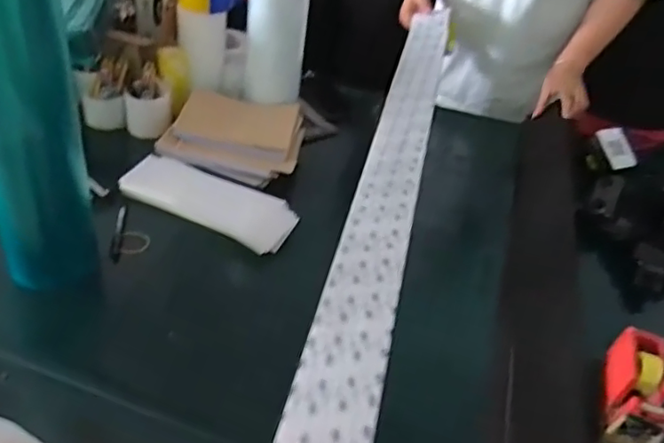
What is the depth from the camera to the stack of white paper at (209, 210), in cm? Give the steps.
Edges: (135, 166), (289, 234)
Actual span across the line of sight: about 28.6 cm
Span in the image = sqrt((289 - 135)^2 + (234 - 166)^2) = 168 px
Focal length: about 580 px
Depth = focal length * actual span / span in the image = 580 * 28.6 / 168 = 98.7 cm
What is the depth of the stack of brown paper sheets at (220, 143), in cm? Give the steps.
Edges: (156, 141), (297, 162)
Actual span across the line of sight: about 26.3 cm
Span in the image = sqrt((297 - 156)^2 + (162 - 141)^2) = 143 px
Depth = focal length * actual span / span in the image = 580 * 26.3 / 143 = 106.7 cm
